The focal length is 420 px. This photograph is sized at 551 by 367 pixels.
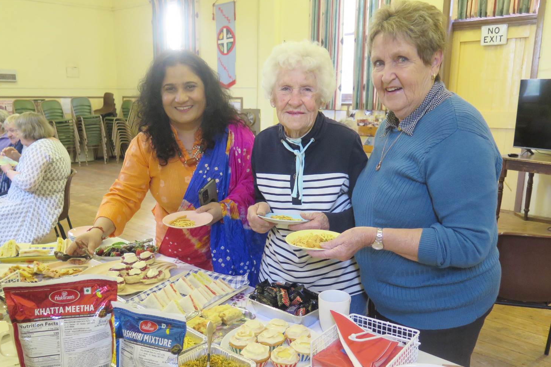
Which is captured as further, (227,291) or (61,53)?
(61,53)

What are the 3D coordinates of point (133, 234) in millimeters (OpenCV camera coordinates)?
(-1719, 624, 5042)

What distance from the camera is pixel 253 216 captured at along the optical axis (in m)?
1.68

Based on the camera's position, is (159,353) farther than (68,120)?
No

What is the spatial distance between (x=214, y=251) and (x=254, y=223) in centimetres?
45

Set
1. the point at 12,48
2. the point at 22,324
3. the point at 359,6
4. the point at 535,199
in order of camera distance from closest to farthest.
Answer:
the point at 22,324 < the point at 535,199 < the point at 359,6 < the point at 12,48

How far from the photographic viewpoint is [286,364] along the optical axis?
1.09 metres

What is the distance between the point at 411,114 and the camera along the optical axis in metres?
1.36

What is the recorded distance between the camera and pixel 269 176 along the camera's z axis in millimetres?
1782

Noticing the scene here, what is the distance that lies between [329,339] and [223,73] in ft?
26.6

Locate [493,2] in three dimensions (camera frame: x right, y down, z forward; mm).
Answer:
(2781, -2303, 5329)

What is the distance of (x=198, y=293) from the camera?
1542 mm

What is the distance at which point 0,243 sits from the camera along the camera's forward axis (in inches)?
154

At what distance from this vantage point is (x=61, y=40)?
33.4ft

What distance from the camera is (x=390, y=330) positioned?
4.10ft

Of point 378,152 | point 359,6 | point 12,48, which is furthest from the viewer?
point 12,48

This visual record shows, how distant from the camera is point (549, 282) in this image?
2233 millimetres

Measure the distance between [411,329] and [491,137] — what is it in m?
0.61

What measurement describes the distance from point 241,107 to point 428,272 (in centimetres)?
754

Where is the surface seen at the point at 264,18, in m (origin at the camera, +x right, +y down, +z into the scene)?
(-0.21, -3.02, 7.67)

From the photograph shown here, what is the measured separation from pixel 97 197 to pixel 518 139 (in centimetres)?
624

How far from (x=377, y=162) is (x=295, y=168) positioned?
0.37m

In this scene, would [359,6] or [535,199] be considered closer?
[535,199]
